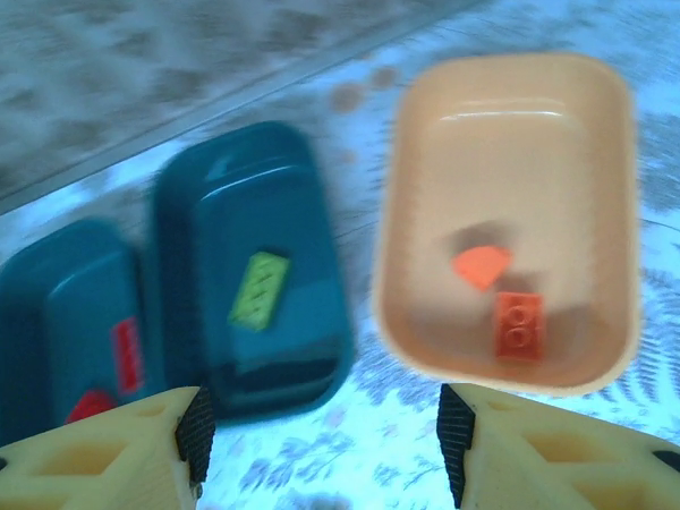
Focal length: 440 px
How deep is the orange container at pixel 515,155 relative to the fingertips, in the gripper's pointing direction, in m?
0.297 m.
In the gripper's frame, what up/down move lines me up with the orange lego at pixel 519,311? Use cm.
Down by 11.2 cm.
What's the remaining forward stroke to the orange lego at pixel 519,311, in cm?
19.7 cm.
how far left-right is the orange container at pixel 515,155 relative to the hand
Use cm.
Right by 16.6 cm.
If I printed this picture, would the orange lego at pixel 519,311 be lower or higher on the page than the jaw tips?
Higher.
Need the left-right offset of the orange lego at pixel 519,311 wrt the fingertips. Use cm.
Right by 14.5 cm.
